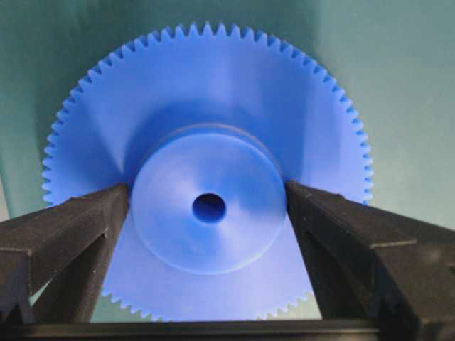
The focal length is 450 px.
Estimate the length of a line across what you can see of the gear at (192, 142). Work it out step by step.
Actual span ≈ 12.3 cm
Edges: (131, 42), (291, 302)
Span in the image = √((291 − 131)² + (302 − 42)²) = 305 px
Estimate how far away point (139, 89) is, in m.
0.161
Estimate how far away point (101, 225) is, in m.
0.139
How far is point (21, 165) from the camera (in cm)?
18.3
